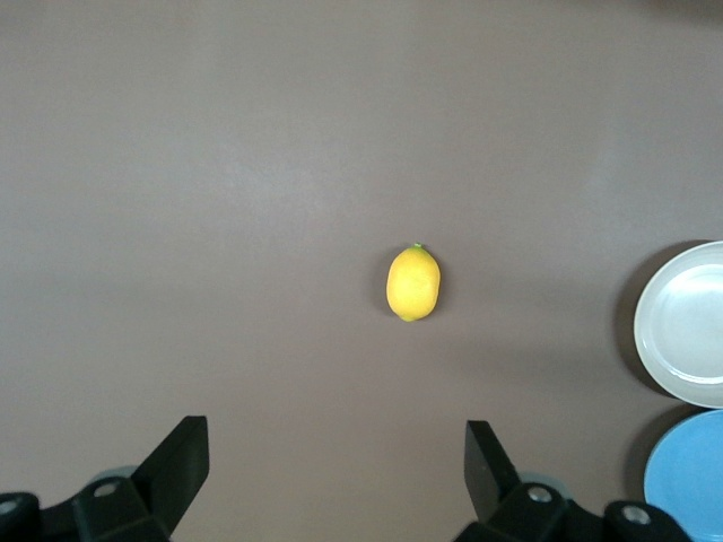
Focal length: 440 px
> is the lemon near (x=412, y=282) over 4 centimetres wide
Yes.
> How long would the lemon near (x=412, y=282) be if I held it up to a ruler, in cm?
~9.3 centimetres.
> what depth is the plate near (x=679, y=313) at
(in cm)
~52.1 centimetres.
